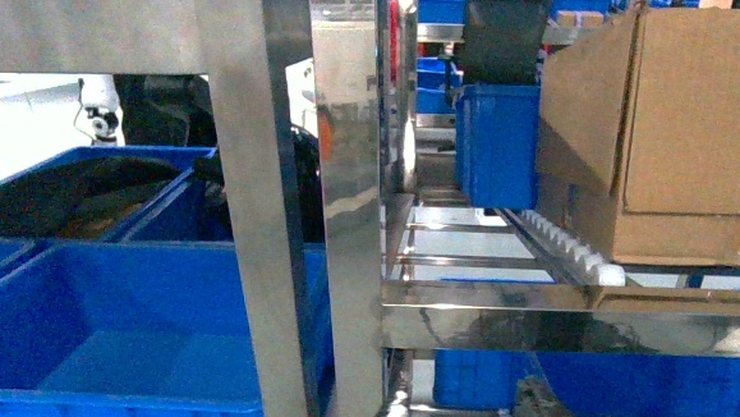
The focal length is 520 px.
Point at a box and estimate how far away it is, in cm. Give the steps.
Position in the image: (688, 170)
Opposite edges: (678, 9), (678, 264)
Apparent size = 264 - 9 = 255 px
Real size ≈ 19.6 cm
Depth = focal length × real size / apparent size = 520 × 19.6 / 255 = 40.0 cm
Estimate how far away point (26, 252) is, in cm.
71.0
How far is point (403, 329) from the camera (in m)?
0.37
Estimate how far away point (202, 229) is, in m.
0.98
